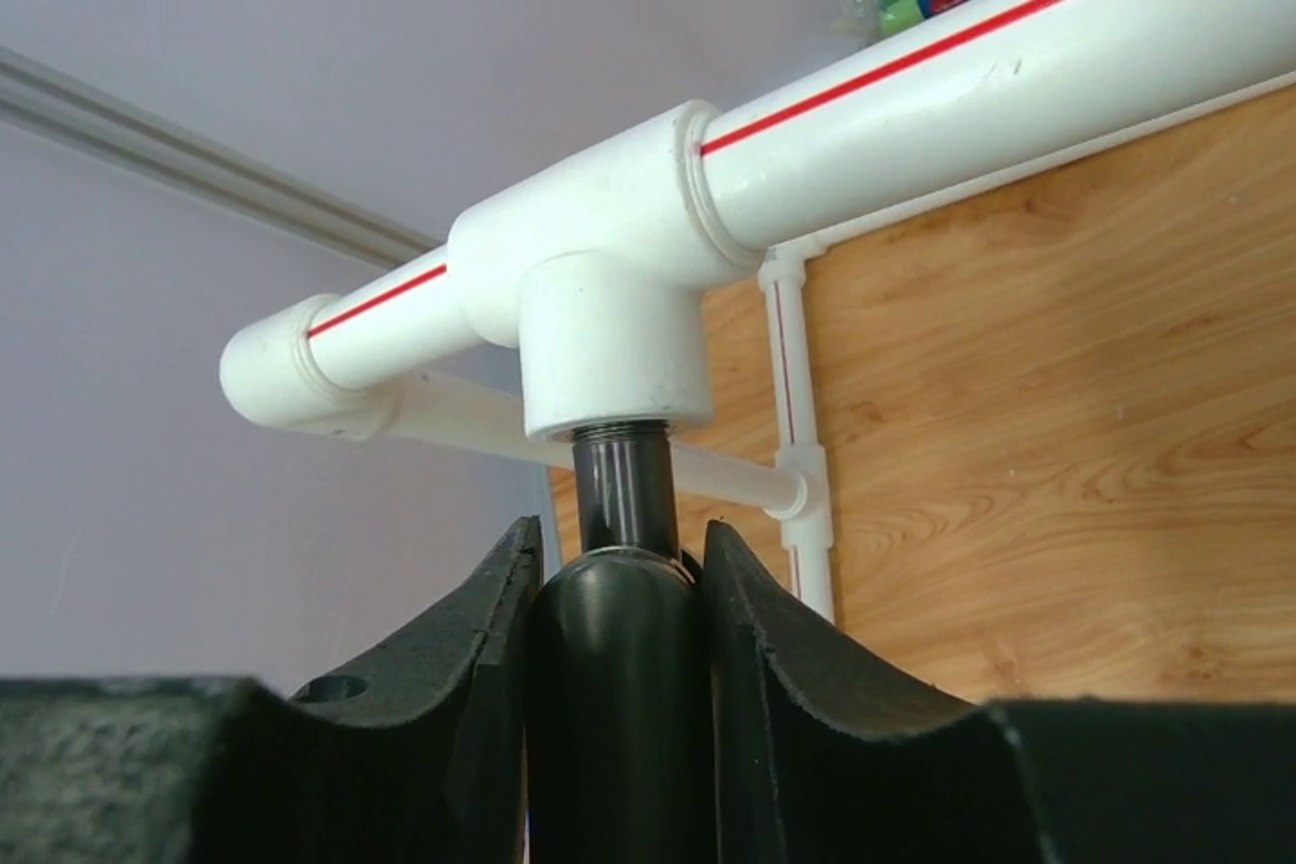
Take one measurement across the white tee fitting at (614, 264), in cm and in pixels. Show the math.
Physical span ≈ 5.6 cm
Edges: (566, 160), (688, 423)
Span in the image = sqrt((688 - 566)^2 + (423 - 160)^2) = 290 px
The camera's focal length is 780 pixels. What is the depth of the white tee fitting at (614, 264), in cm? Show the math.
Distance = focal length * physical span / span in the image = 780 * 5.6 / 290 = 15.1 cm
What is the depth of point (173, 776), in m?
0.032
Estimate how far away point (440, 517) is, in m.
0.649
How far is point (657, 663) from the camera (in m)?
0.082
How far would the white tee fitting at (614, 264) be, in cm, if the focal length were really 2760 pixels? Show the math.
Distance = focal length * physical span / span in the image = 2760 * 5.6 / 290 = 53.3 cm
